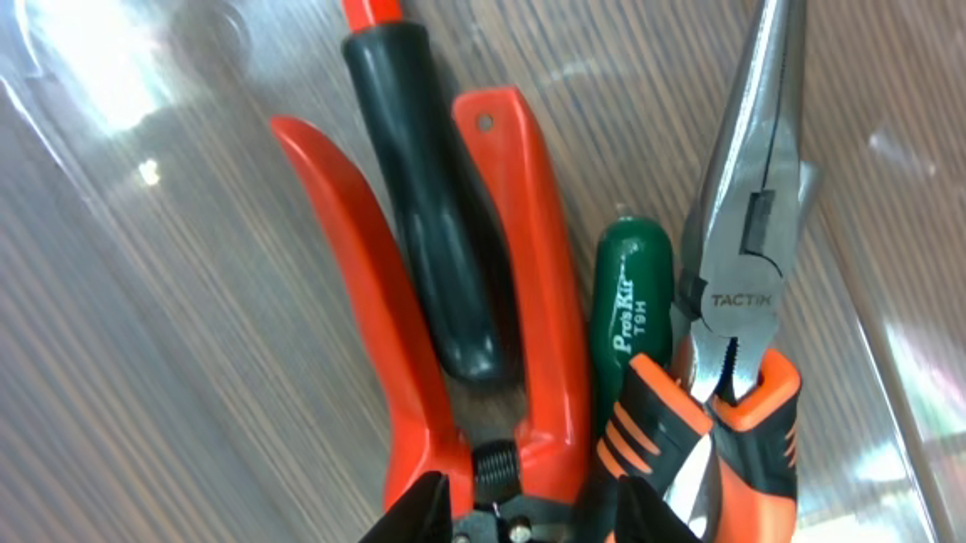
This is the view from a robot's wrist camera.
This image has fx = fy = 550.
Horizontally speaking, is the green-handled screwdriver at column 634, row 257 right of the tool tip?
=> yes
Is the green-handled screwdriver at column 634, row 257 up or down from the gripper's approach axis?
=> up
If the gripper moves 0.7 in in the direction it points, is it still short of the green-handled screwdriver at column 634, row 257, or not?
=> yes
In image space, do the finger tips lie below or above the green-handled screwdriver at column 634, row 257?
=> below
